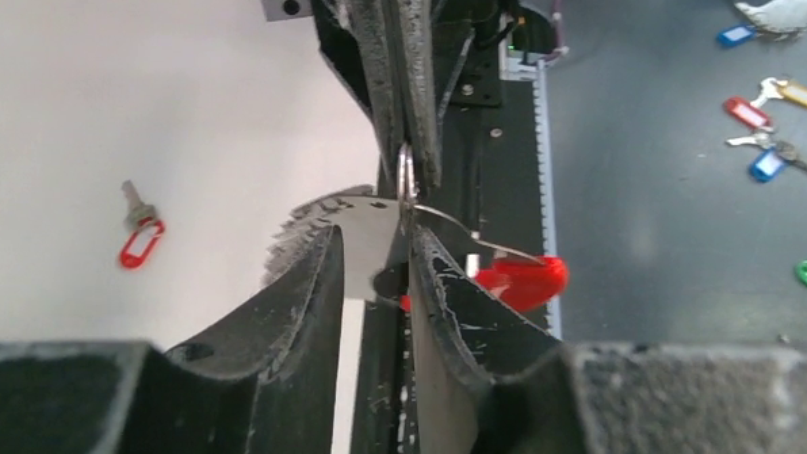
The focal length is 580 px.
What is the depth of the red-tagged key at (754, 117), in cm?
56.9
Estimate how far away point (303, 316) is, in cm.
8.8
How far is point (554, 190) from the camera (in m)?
0.544
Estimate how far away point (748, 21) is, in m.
0.671
